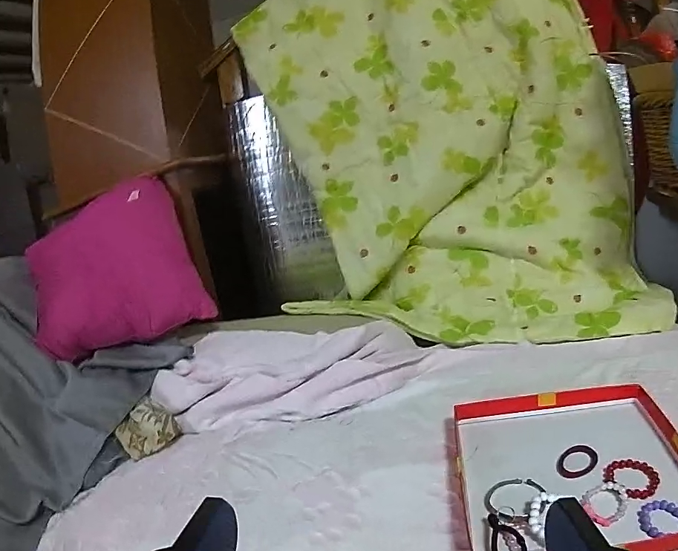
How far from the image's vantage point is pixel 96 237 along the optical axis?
868 mm

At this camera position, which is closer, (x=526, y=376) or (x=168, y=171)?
(x=526, y=376)

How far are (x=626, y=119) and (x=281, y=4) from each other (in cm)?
90.1

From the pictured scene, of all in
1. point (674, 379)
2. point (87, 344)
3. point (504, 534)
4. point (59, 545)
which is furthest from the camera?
point (87, 344)

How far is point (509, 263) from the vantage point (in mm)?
941

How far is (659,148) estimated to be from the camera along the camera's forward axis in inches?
29.93

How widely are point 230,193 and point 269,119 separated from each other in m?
0.223

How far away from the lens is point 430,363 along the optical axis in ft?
2.493

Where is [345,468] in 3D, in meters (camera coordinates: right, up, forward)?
(0.006, -0.234, 0.522)

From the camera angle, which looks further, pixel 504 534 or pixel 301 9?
pixel 301 9

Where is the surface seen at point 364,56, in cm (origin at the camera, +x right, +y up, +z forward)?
(4.7, 54.3, 102.6)

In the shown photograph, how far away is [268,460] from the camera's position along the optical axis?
0.579m

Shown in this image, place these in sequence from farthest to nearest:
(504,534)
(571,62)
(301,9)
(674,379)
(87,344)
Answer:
(301,9), (571,62), (87,344), (674,379), (504,534)

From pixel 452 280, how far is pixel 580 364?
36.7 cm

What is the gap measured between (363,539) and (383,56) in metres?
1.016

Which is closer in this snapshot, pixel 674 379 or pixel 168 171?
pixel 674 379

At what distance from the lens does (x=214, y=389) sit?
0.743m

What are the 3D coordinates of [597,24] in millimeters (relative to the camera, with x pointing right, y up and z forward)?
(592, 667, 877)

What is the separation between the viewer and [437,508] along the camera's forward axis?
424 millimetres

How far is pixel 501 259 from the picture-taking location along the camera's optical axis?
3.122 ft

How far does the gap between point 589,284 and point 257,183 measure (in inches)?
33.34

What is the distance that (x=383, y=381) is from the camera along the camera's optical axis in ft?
2.343

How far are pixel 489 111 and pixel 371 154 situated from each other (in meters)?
0.291
